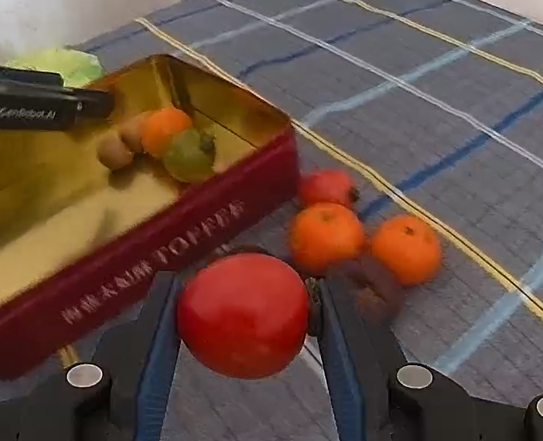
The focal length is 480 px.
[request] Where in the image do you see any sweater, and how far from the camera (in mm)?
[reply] not in the image
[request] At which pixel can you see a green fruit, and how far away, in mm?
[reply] (189, 154), 312 mm
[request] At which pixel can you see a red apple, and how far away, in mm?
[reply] (243, 314), 108 mm
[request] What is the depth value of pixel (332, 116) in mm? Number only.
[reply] 371
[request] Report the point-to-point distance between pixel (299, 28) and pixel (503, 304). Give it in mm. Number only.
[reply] 386
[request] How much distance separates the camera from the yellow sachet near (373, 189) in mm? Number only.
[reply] not found
